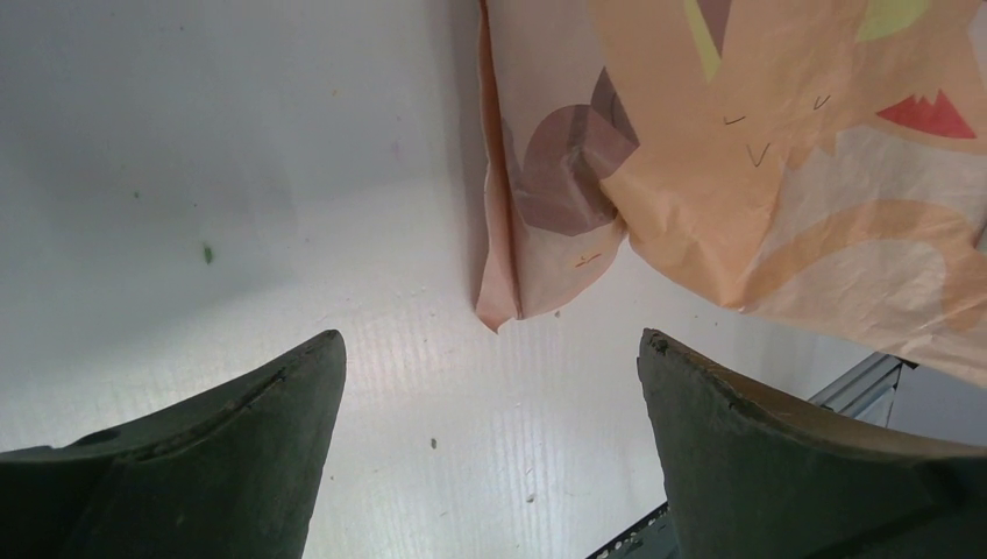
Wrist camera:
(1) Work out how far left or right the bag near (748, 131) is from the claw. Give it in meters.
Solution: 0.084m to the right
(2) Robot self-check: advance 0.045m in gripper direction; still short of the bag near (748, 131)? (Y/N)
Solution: Y
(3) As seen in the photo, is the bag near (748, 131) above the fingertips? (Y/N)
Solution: Y
